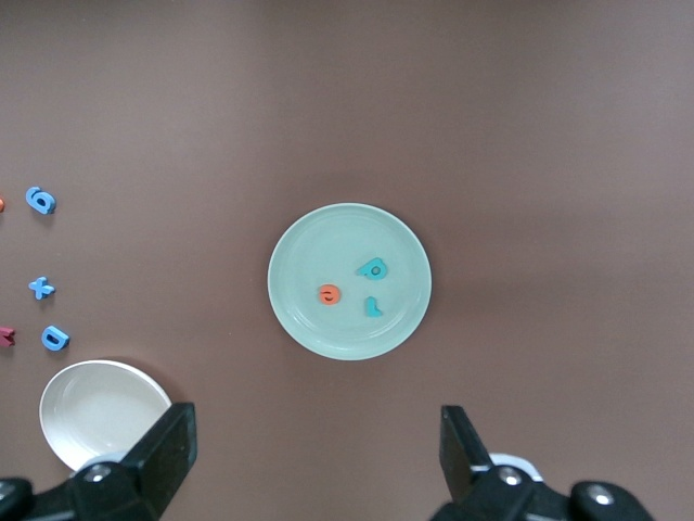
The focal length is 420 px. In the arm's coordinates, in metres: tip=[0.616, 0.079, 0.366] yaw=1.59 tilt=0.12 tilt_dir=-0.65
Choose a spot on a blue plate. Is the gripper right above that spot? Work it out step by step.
Blue plate: at (355, 249)
Spot straight below the gripper: (360, 247)
Offset right in the image ≈ -0.007 m
Offset up in the image ≈ -0.002 m
Image right, in the arm's axes = (cos(yaw), sin(yaw)) = (cos(1.59), sin(1.59)) = (-0.019, 1.000)
Image up, in the arm's axes = (-sin(yaw), cos(yaw)) = (-1.000, -0.019)
Move = offset right × image right + offset up × image up = -0.007 × (-0.019, 1.000) + (-0.002) × (-1.000, -0.019) = (0.002, -0.007) m
Goal = tip + move = (0.616, 0.079) + (0.002, -0.007) = (0.618, 0.072) m
Distance to move = √(0.002² + (-0.007)²) = 0.007 m
Lined up (within 0.02 m)? 0.007 < 0.02, so yes
